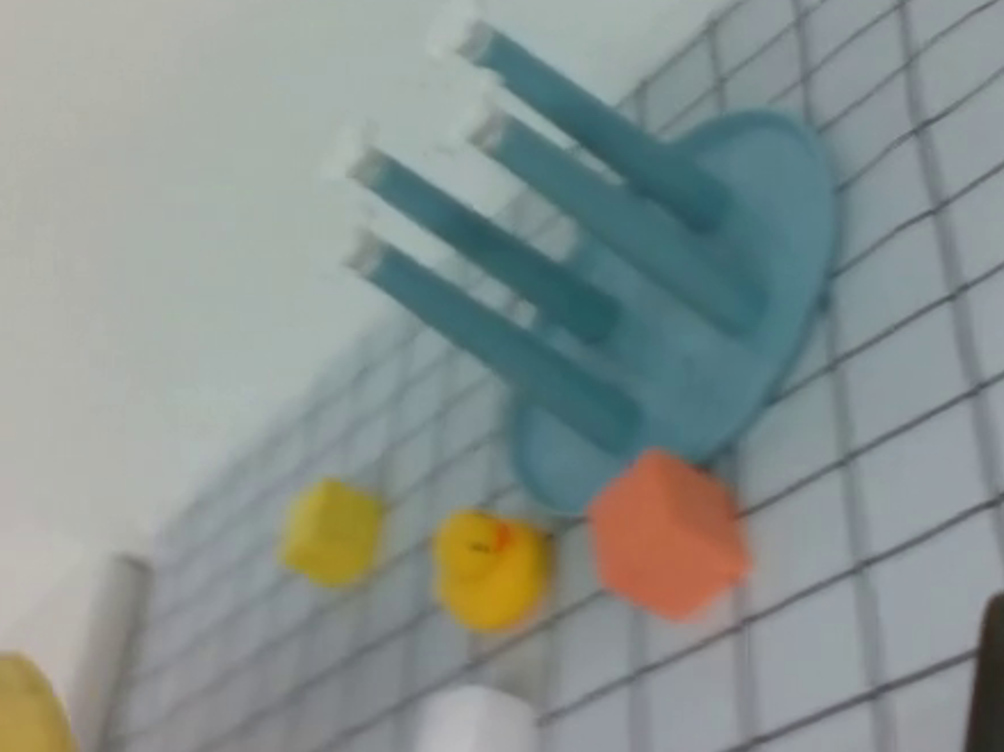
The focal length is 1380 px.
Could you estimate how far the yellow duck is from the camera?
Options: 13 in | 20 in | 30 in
20 in
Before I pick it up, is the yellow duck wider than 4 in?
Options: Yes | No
No
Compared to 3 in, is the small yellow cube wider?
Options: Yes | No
No
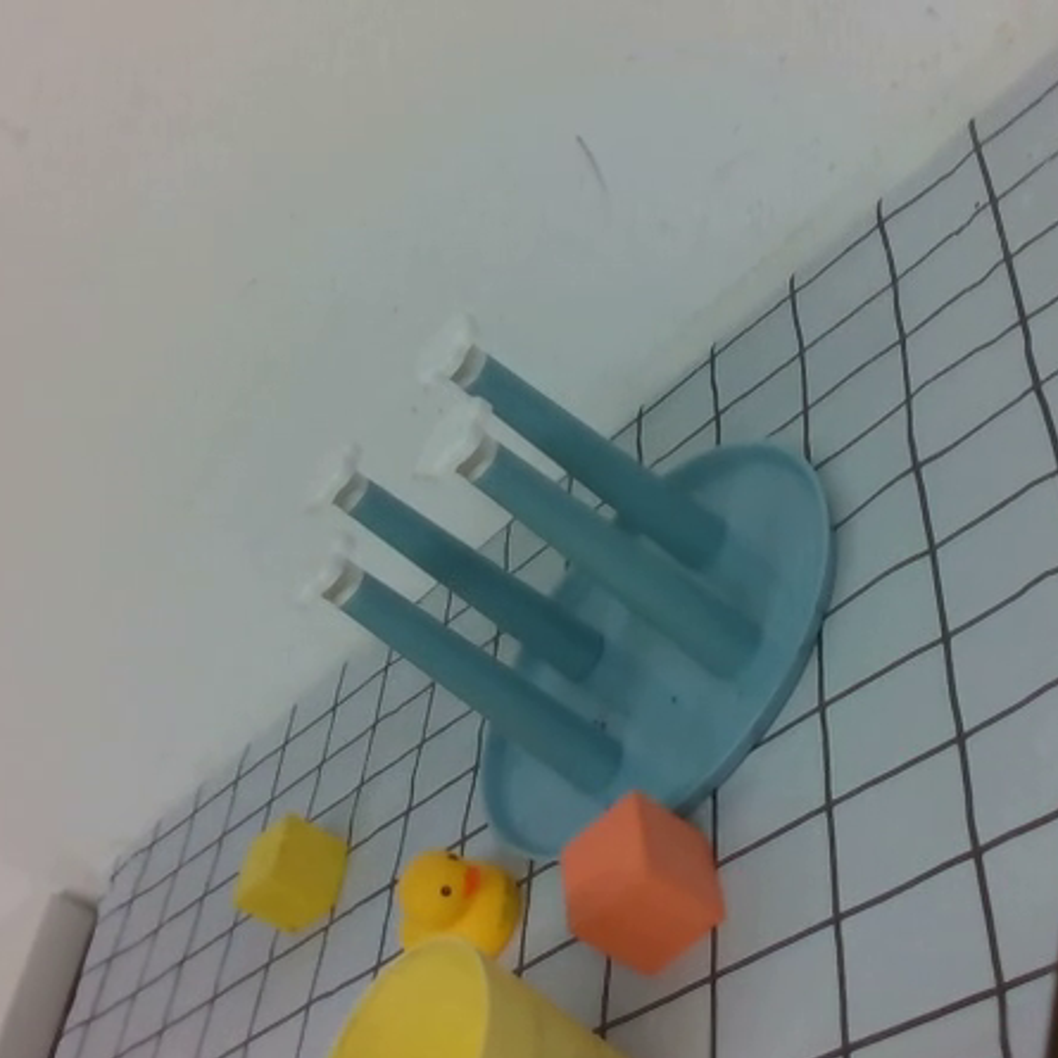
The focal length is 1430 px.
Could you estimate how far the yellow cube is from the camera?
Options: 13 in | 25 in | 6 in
25 in
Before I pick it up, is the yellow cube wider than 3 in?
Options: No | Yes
No
